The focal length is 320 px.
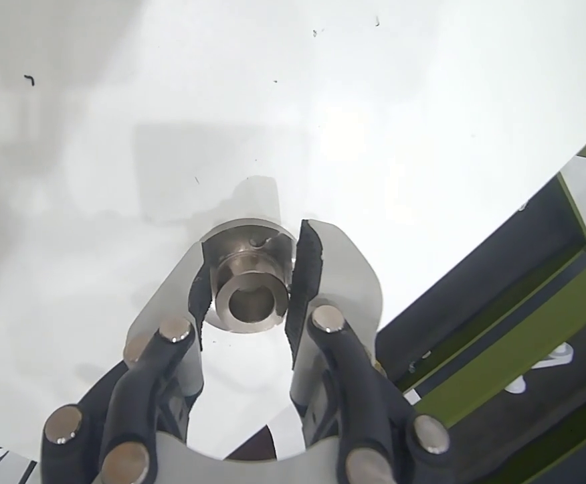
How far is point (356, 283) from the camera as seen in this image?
9.7 cm

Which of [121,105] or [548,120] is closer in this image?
[121,105]

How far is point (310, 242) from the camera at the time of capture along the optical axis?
0.359ft

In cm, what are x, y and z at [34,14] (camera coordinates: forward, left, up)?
(9.6, 8.7, 7.8)

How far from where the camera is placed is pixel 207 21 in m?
0.109

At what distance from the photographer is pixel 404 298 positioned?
0.580 ft

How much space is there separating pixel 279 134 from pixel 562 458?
2.851ft

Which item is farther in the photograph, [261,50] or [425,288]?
[425,288]

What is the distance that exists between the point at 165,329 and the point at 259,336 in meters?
0.089

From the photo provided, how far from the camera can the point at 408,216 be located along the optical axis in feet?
0.517

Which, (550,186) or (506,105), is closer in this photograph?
(506,105)

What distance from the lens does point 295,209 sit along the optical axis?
144 millimetres

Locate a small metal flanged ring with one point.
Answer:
(246, 294)

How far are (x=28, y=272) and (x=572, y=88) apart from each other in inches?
10.15

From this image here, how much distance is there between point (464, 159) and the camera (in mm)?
152

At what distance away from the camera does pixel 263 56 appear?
0.386 ft

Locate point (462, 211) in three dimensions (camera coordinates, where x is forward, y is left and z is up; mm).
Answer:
(162, -80, 14)

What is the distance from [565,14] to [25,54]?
0.210 metres
